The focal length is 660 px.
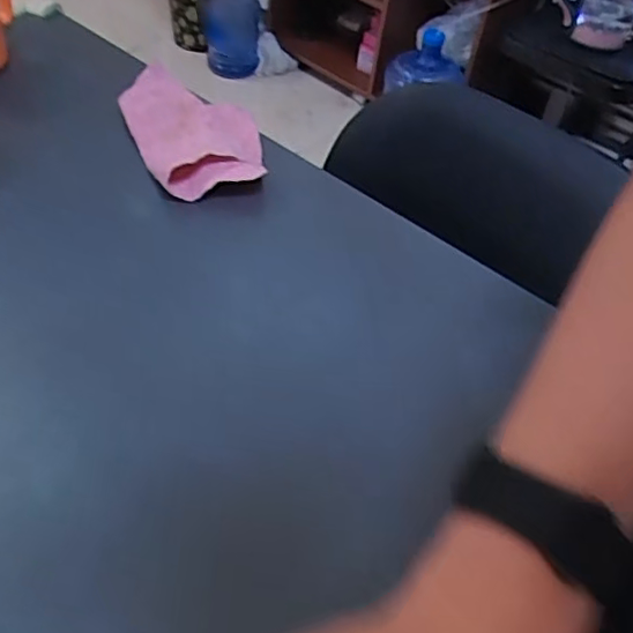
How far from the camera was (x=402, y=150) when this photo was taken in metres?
0.796

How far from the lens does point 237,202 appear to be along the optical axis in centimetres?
57.8

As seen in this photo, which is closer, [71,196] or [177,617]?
[177,617]

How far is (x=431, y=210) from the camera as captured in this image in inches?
31.89

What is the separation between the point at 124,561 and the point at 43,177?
1.204 feet

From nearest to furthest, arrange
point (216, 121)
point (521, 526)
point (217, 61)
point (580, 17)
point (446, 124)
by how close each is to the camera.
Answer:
point (521, 526), point (216, 121), point (446, 124), point (580, 17), point (217, 61)

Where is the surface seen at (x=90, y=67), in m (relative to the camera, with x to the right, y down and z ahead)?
(-0.242, -0.267, 0.703)

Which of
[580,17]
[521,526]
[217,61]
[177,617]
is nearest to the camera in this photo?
[521,526]

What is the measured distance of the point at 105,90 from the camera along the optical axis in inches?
25.74

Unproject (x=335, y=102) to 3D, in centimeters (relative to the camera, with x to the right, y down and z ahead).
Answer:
(7.4, -82.7, 253.5)

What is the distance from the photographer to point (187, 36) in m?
2.713

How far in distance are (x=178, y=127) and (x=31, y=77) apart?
19.6cm

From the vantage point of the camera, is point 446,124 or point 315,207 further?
point 446,124

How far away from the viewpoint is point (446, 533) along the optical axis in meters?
0.233

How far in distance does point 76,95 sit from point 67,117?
0.113 ft

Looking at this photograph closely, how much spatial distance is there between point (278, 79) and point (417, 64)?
76.6cm

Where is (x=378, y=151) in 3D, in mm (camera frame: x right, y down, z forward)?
(75, -201, 801)

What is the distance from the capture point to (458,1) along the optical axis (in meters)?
2.441

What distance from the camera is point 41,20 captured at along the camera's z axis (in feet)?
2.587

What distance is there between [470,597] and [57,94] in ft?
2.091

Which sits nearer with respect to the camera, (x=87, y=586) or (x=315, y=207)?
(x=87, y=586)

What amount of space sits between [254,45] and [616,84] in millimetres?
1493

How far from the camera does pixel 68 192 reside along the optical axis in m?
0.577
